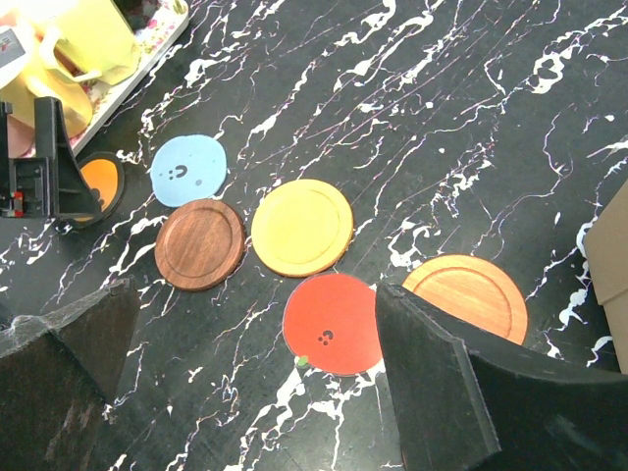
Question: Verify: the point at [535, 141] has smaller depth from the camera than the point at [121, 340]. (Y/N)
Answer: N

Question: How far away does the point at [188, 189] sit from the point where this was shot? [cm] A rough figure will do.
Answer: ~42 cm

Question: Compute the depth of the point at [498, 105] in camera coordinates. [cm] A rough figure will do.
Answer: ~38 cm

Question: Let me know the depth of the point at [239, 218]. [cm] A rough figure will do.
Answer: ~39 cm

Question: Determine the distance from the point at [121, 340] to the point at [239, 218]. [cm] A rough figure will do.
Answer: ~27 cm

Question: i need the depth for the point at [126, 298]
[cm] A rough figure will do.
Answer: ~13 cm

